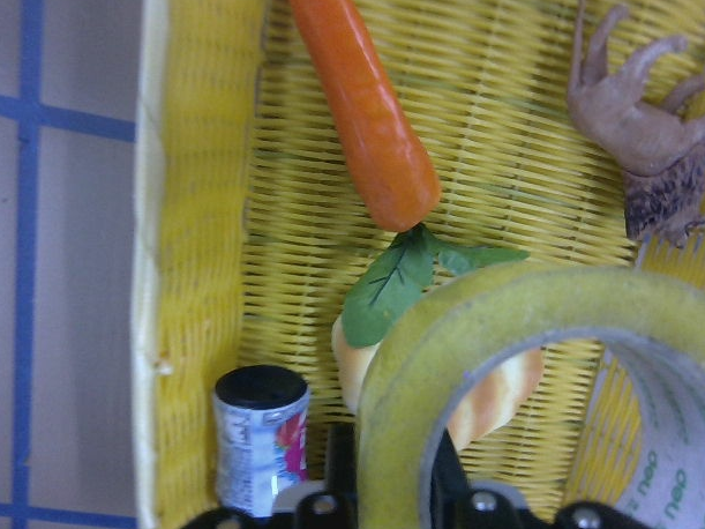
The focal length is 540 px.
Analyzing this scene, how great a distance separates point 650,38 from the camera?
0.27 m

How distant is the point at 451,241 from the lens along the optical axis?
28.8 cm

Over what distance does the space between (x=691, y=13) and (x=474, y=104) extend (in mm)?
116

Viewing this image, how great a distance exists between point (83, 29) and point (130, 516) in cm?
28.0

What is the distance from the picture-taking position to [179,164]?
214 millimetres

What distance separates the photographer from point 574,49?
0.26 m

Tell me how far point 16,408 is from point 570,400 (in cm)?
32.3

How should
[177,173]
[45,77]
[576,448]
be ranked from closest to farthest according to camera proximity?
[177,173], [45,77], [576,448]

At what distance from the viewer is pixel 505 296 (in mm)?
123

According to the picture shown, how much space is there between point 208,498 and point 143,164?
17.8 centimetres

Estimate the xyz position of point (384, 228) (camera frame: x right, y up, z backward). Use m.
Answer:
(0.015, 0.017, -0.256)

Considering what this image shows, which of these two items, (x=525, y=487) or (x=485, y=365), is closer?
(x=485, y=365)

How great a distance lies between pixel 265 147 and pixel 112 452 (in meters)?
0.20

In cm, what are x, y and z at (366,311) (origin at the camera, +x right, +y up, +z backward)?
(0.7, -2.4, -27.2)

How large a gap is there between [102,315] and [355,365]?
141mm

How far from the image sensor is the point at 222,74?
0.752 feet

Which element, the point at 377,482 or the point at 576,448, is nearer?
the point at 377,482

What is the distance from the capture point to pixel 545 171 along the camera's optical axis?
284mm

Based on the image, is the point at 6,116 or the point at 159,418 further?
the point at 6,116

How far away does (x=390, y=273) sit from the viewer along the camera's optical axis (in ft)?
0.89

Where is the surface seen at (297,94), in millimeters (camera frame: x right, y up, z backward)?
(-27, 82, -259)

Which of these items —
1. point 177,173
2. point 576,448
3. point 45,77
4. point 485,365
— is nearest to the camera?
point 485,365

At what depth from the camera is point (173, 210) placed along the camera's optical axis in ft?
0.71
